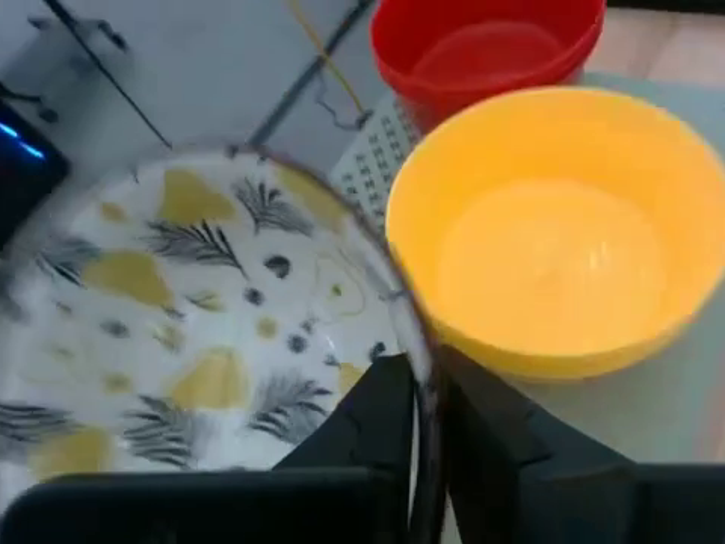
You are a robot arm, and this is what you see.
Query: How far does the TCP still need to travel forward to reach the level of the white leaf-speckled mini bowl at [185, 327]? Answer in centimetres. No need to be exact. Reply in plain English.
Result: For the fingertips to be even with the white leaf-speckled mini bowl at [185, 327], the arm must advance 6 centimetres.
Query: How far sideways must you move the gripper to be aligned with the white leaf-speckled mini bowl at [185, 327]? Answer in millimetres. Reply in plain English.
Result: The lateral shift required before the jaws line up with the white leaf-speckled mini bowl at [185, 327] is 75 millimetres left.
